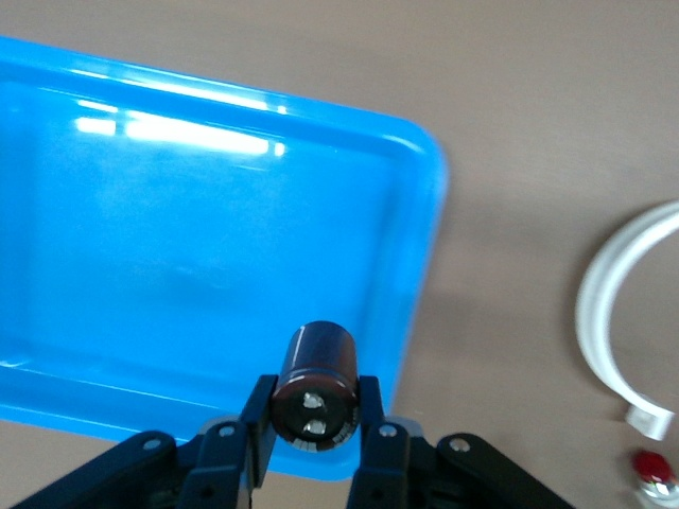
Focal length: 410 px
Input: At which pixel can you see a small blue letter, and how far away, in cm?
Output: not in this picture
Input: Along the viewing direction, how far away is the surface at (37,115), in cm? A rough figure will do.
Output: about 28 cm
